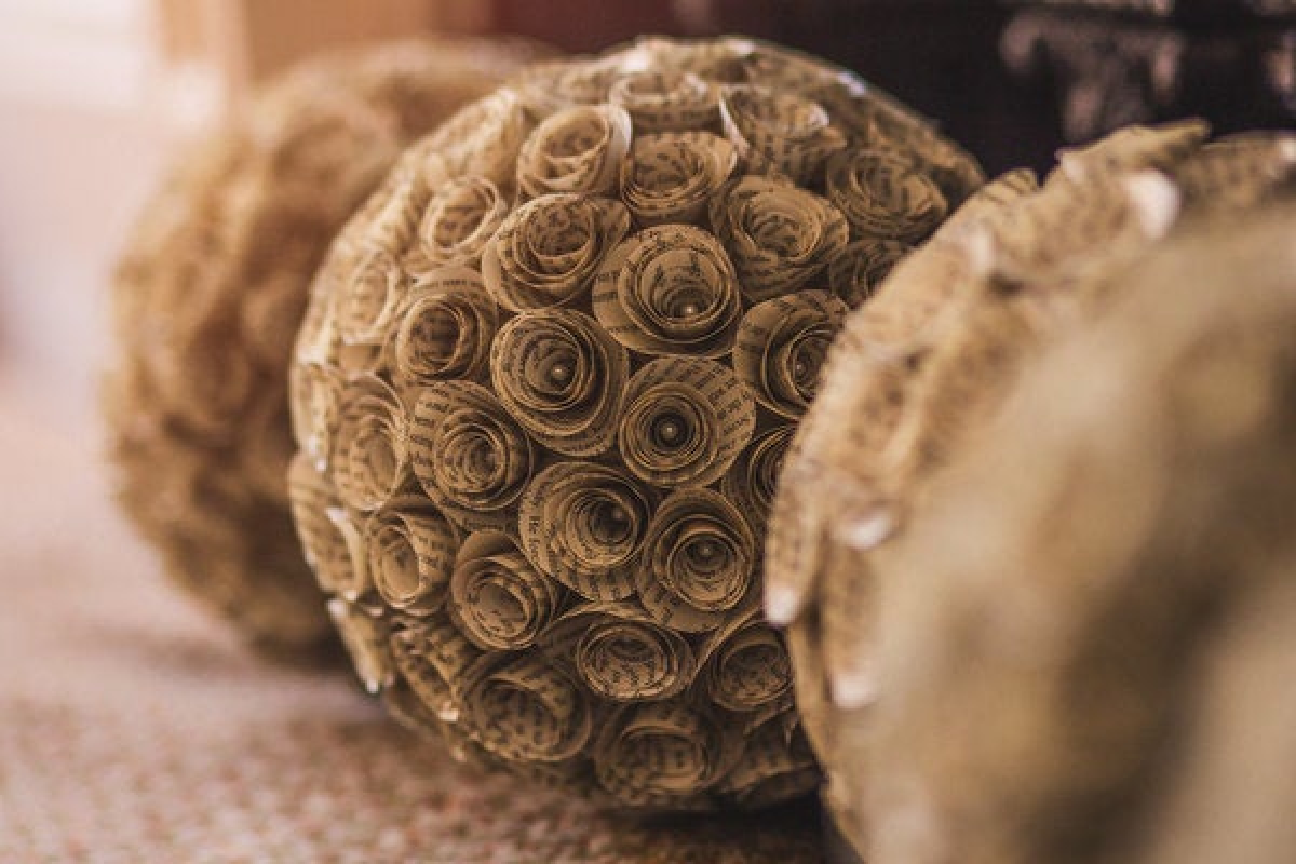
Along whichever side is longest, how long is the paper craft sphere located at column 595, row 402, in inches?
6.1 in
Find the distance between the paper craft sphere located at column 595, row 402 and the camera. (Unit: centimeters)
44.1 cm
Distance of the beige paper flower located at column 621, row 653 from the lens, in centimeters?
45.2 cm
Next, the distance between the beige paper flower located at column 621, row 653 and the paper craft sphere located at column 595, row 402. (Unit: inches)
2.1 in
